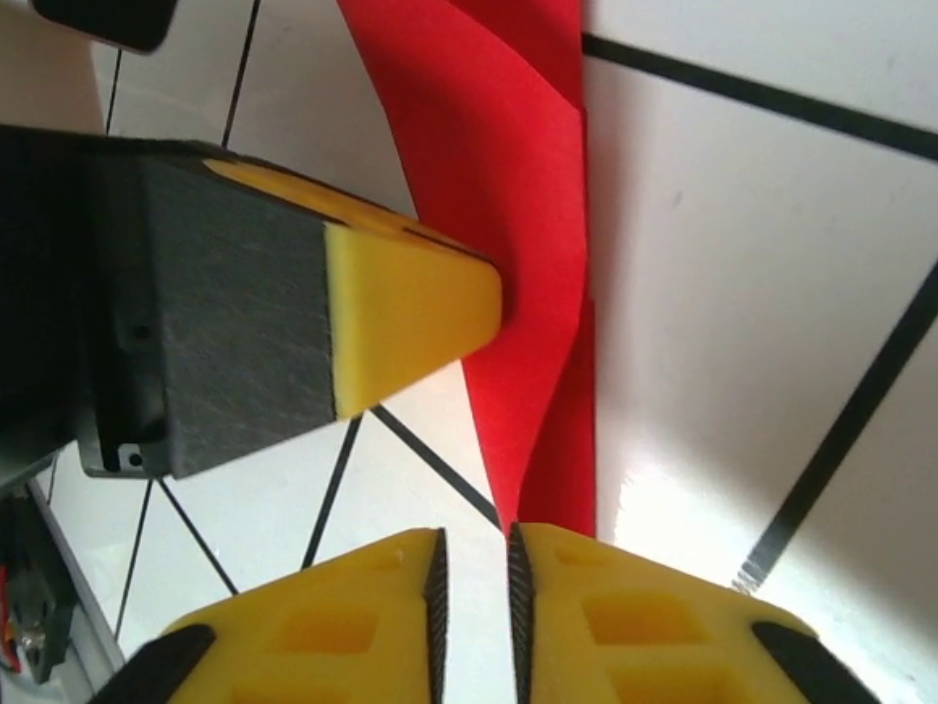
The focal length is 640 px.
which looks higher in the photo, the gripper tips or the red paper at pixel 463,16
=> The red paper at pixel 463,16
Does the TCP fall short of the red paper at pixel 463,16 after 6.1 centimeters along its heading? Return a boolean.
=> True
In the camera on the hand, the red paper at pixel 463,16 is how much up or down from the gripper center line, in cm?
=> Up: 7 centimeters
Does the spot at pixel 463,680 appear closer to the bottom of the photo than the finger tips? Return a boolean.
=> True
